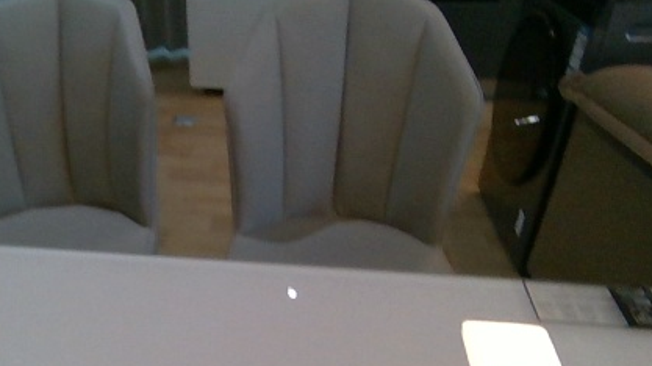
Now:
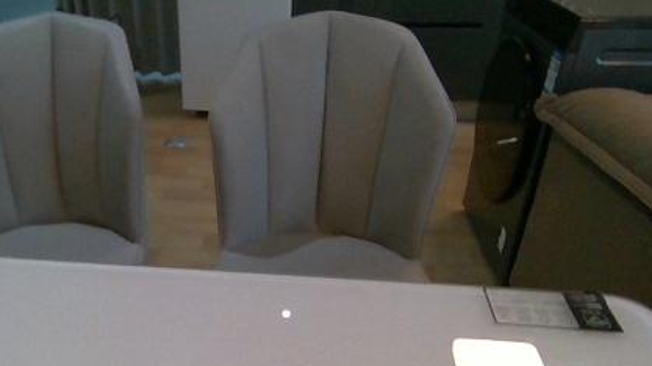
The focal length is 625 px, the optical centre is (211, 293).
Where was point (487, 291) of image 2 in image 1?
[527, 285]
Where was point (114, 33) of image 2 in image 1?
[124, 7]
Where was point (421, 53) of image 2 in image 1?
[446, 28]
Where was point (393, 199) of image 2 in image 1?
[415, 182]
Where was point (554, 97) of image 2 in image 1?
[580, 75]
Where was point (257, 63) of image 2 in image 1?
[274, 38]
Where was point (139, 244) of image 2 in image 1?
[150, 228]
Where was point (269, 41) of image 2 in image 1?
[288, 15]
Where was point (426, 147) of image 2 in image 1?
[451, 128]
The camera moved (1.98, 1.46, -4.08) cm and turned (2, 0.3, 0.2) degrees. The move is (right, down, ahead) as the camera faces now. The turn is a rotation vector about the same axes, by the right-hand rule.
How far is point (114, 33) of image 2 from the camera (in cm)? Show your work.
Same point in image 1: (124, 7)
Lens distortion: small
Corrected for the turn = (124, 7) rotated by (-2, -0.3, -0.2) degrees = (121, 33)
Shift in x = 121 - 114 = 7 px, too small to triangulate
Depth ≈ 115.8 cm
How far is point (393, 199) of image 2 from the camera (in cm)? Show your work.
Same point in image 1: (415, 182)
Lens distortion: small
Corrected for the turn = (415, 182) rotated by (-2, -0.3, -0.2) degrees = (410, 204)
Shift in x = 410 - 393 = 17 px
Pixels from centre = 410 - 211 = 199 px
Depth = (focal length × move right - pixels from centre × move ahead) / shift = (625 × 1.98 - 199 × (-4.08)) / 17 = (1237.5 - (-811.92)) / 17 = 2049.42 / 17 = 120.6 cm
